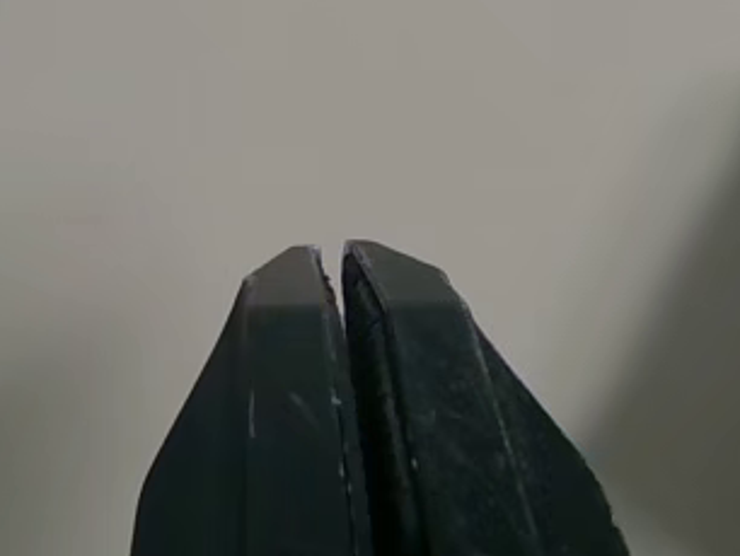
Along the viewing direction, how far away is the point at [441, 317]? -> 77 mm.
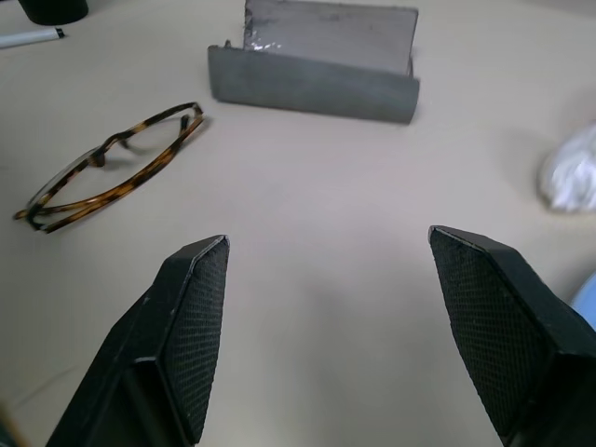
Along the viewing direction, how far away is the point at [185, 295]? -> 68 mm.
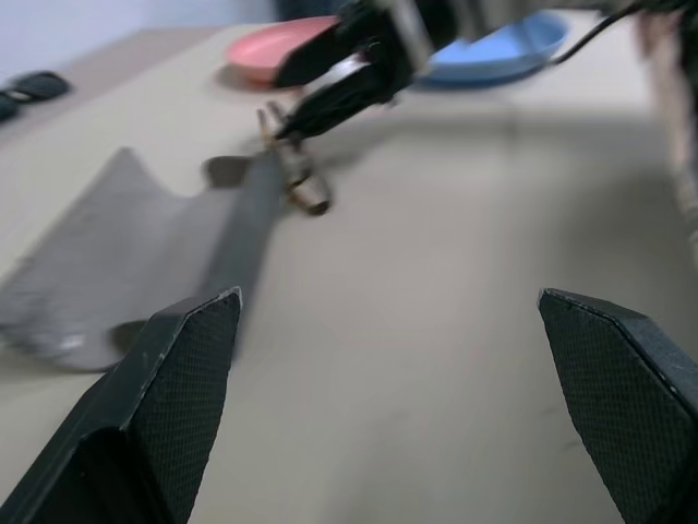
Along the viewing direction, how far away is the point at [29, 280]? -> 215 mm.
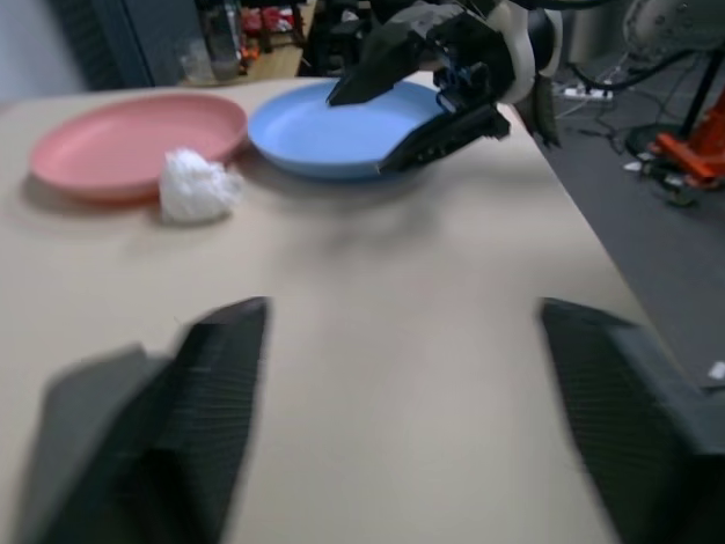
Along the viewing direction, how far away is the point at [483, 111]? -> 292 mm.
